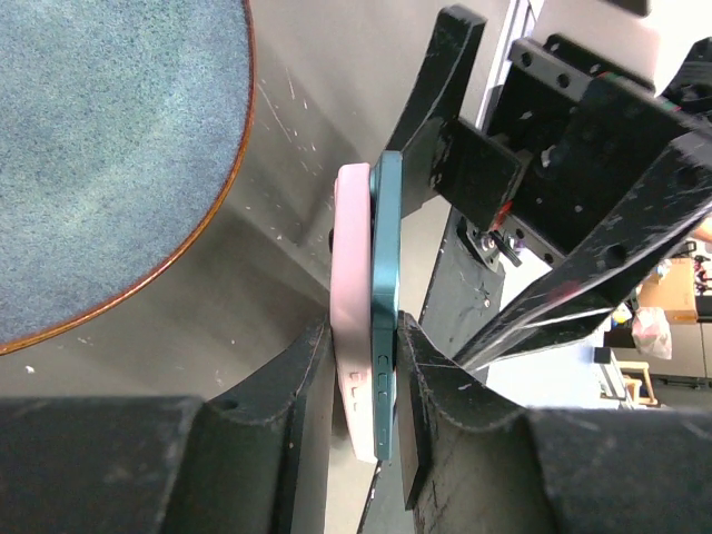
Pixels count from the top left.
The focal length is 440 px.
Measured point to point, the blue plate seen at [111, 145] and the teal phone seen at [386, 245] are 3.7 in apart.
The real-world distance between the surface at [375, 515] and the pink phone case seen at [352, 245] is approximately 7.7 in.
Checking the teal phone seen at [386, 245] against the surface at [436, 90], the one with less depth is the teal phone seen at [386, 245].
